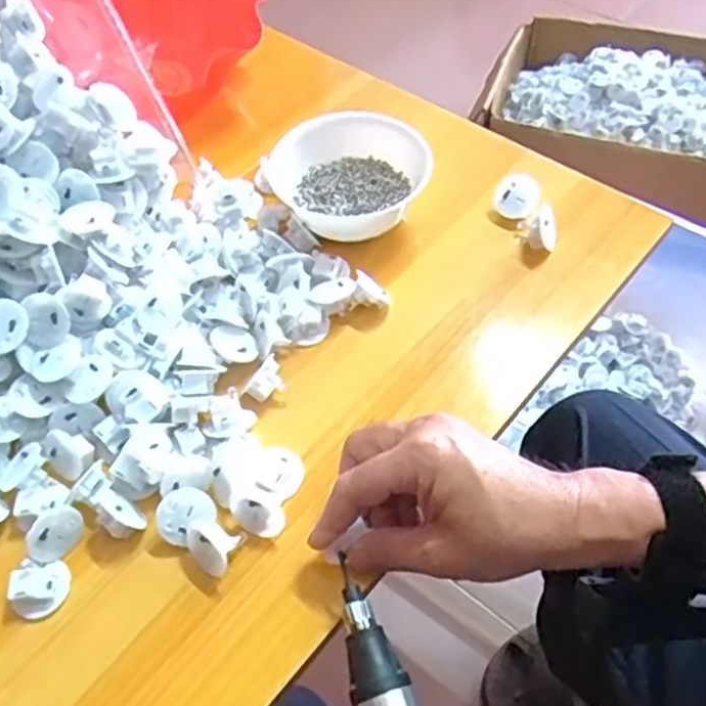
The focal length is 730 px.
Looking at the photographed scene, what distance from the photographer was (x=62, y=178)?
47.1 centimetres

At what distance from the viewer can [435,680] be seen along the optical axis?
825mm

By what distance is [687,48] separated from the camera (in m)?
1.169

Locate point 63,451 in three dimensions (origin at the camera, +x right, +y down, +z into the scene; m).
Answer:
(-0.176, 0.060, 0.445)

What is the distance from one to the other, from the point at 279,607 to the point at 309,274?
0.228 meters

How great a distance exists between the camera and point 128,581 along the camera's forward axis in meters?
0.415

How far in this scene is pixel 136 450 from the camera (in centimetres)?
42.4

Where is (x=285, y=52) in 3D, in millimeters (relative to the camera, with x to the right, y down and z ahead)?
(-62, -277, 675)

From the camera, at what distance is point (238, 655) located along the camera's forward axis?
38.6 cm

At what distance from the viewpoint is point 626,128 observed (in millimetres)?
1114

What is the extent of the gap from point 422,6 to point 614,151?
1.007 metres

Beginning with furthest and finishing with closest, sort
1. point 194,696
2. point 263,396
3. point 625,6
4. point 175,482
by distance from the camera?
point 625,6
point 263,396
point 175,482
point 194,696

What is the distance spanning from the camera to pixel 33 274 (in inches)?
17.99

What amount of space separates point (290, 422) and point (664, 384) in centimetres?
66.3

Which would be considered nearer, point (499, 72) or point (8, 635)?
point (8, 635)

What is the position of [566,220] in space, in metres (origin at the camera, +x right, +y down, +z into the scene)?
(0.160, -0.099, 0.550)

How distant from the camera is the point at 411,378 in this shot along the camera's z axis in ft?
1.601

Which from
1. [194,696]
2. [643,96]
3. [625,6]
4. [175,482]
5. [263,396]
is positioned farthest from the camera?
[625,6]

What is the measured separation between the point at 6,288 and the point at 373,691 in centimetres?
32.4

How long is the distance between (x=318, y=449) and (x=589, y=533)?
0.175 m

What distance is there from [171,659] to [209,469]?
10.4 cm

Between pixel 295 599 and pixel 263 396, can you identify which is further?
pixel 263 396
